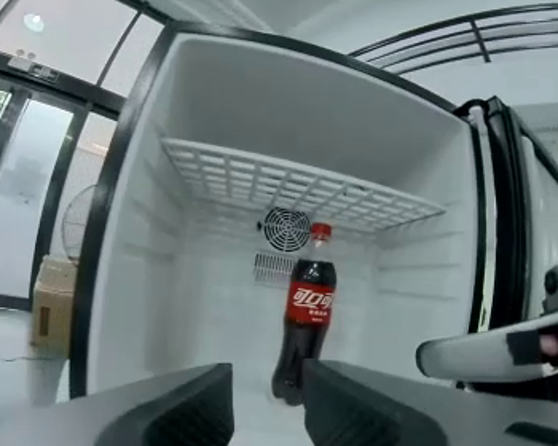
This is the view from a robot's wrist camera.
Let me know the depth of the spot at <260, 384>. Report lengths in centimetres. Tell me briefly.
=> The spot at <260, 384> is at a depth of 35 cm.
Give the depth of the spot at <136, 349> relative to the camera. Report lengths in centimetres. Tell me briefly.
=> From the lens, the spot at <136, 349> is about 23 cm away.
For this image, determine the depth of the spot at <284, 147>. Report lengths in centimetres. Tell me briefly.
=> The spot at <284, 147> has a depth from the camera of 38 cm.
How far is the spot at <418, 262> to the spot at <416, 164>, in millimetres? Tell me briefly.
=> distance from the spot at <418, 262> to the spot at <416, 164> is roughly 153 mm
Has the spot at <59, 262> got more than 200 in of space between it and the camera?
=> No.
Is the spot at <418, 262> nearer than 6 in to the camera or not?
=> No.
